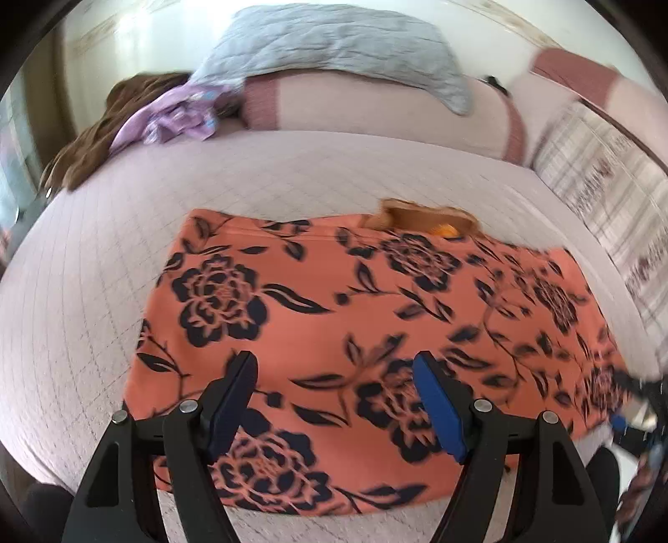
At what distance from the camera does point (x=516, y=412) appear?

Roughly 13.0 centimeters from the viewpoint.

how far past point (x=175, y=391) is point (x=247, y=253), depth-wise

Approximately 7.7 centimeters.

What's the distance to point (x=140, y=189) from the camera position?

Somewhere near 30.8 centimeters.

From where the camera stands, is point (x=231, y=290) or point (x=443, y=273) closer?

That would be point (x=231, y=290).

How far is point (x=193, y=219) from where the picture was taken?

It's roughly 20.7 centimeters from the lens.

